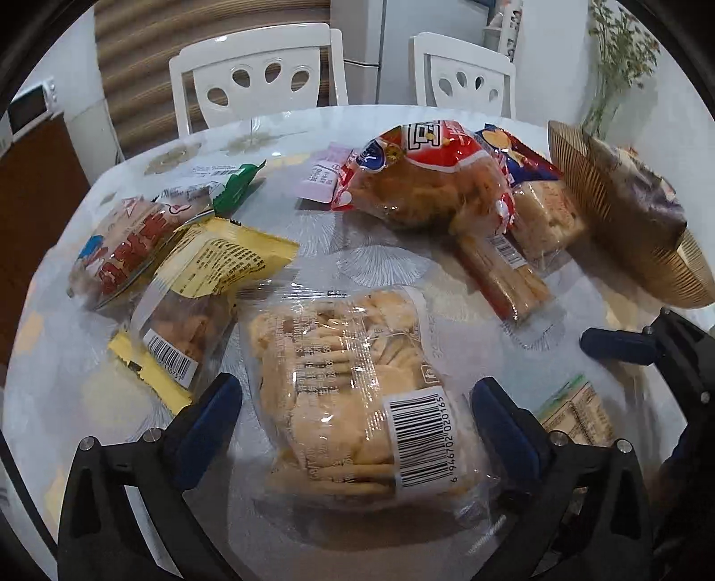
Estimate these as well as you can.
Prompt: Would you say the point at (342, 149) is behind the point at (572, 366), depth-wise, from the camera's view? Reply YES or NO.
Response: YES

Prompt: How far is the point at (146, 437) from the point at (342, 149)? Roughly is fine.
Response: Approximately 27 centimetres

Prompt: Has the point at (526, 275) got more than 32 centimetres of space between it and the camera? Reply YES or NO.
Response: NO

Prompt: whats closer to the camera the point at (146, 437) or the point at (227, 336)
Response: The point at (146, 437)

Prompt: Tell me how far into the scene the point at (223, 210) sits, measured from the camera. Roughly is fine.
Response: Approximately 16 centimetres

